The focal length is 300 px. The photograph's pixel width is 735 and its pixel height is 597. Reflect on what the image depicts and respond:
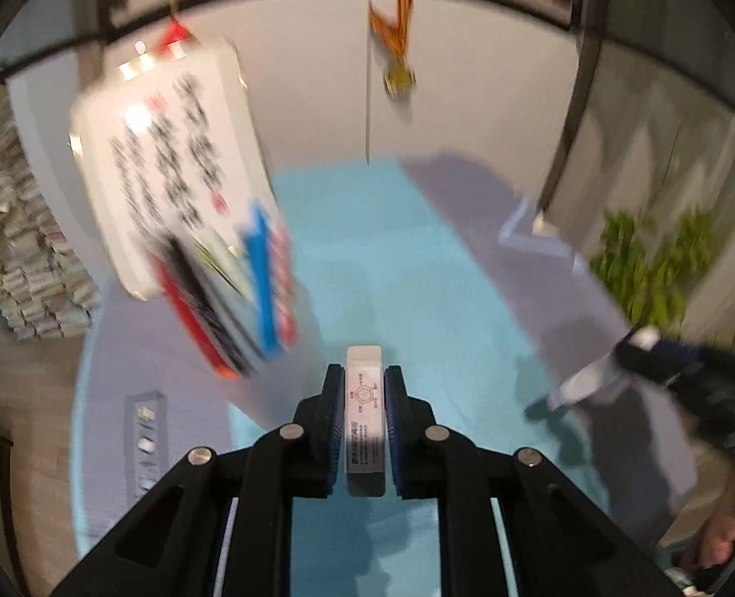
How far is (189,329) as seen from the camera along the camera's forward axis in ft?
0.457

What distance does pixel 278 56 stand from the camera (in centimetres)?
39.1

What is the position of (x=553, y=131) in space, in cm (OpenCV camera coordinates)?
(49.4, -44.6, 59.9)

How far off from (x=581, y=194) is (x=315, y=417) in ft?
3.143

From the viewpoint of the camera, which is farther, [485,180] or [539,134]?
[539,134]

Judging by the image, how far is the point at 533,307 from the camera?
26.2 cm

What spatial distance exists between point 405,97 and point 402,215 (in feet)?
1.145

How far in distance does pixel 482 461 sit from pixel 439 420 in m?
0.135

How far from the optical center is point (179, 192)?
243mm

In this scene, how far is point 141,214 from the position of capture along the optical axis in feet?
0.752

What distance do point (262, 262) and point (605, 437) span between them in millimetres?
285

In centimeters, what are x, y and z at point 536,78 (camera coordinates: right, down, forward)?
(39.4, -51.3, 48.0)

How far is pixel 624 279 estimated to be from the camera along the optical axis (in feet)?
1.433

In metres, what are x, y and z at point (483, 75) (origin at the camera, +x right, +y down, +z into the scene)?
(0.247, -0.474, 0.477)

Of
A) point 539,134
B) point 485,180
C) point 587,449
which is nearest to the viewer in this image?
point 587,449

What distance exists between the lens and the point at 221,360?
154 millimetres

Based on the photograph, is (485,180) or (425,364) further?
(485,180)

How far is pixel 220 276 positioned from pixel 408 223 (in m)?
0.234

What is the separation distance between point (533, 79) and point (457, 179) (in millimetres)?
420

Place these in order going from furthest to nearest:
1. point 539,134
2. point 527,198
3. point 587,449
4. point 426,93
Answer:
point 527,198, point 539,134, point 426,93, point 587,449

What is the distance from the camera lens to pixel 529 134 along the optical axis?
60.3 cm

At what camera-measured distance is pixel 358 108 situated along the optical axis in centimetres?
51.2

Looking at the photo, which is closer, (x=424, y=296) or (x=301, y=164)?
(x=424, y=296)
